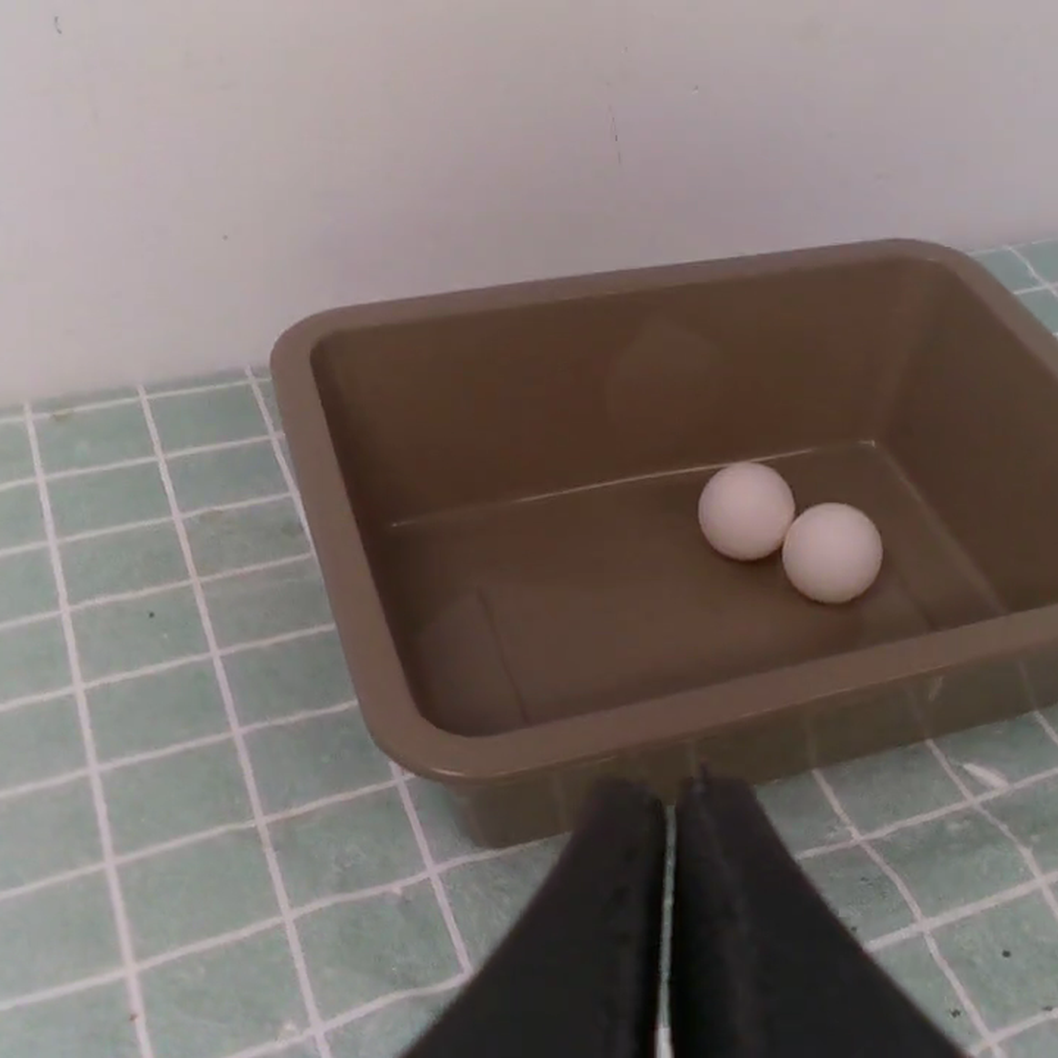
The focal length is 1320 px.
What does the white ball at (747,501) measure across? Use meters. No need to be exact. Tell me briefly. The white ball at (747,501) is approximately 0.04 metres in width.
What's the depth to the white ball at (747,501)? Use meters. No need to be exact. Answer in a sentence. By my estimate, the white ball at (747,501) is 0.53 metres from the camera.
